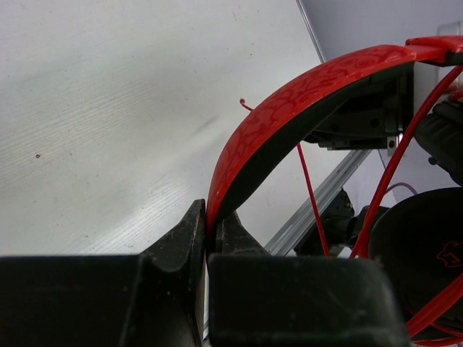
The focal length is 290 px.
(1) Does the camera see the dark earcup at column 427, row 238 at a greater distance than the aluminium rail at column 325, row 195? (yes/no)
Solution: No.
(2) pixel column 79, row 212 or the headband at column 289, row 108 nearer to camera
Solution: The headband at column 289, row 108.
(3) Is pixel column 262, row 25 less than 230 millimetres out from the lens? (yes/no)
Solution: No.
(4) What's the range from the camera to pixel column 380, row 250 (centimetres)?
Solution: 16.7 centimetres.
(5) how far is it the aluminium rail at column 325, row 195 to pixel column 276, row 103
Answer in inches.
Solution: 21.3 inches.
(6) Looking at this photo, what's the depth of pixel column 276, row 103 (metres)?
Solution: 0.104 metres.
